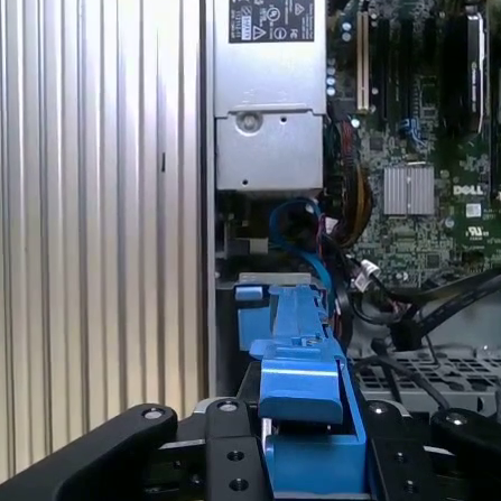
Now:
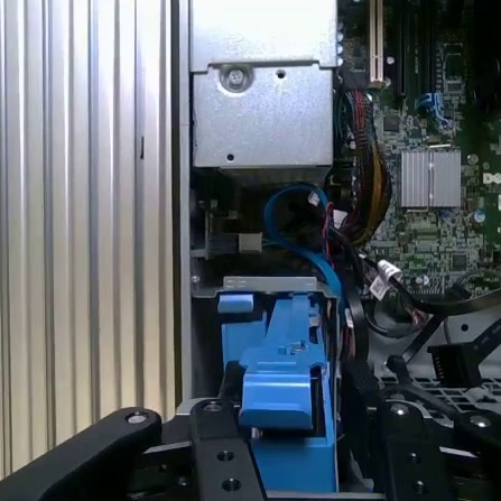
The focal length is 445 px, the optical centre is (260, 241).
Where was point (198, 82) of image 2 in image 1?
[221, 125]
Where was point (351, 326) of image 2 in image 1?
[339, 313]
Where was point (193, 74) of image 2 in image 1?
[216, 119]
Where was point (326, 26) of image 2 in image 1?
[318, 83]
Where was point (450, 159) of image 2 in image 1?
[424, 174]
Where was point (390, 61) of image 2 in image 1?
[375, 91]
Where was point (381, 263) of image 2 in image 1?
[363, 262]
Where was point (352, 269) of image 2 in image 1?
[341, 267]
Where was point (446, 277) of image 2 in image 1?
[422, 273]
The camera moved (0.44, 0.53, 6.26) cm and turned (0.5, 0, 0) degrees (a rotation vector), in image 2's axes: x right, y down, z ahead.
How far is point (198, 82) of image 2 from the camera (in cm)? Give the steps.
Same point in image 1: (221, 125)
Lens distortion: small
With the camera's turn undone = (221, 125) rotated by (-0.5, 0, 0) degrees = (221, 129)
Shift in y = 129 - 82 = 47 px
Pixels from centre = 129 - 241 = -112 px
Depth = (focal length * move down - pixels from centre * move ahead) / shift = (445 * 0.53 - (-112) * 6.26) / 47 = (235.85 - (-701.12)) / 47 = 936.97 / 47 = 19.9 cm
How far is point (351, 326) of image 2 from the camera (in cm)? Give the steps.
Same point in image 1: (339, 313)
Lens distortion: small
With the camera's turn undone = (339, 313) rotated by (-0.5, 0, 0) degrees = (339, 317)
Shift in x = 339 - 351 = -12 px
Pixels from centre = 339 - 260 = 79 px
Depth = (focal length * move right - pixels from centre * move ahead) / shift = (445 * 0.44 - 79 * 6.26) / (-12) = (195.8 - 494.54) / (-12) = -298.74 / (-12) = 24.9 cm
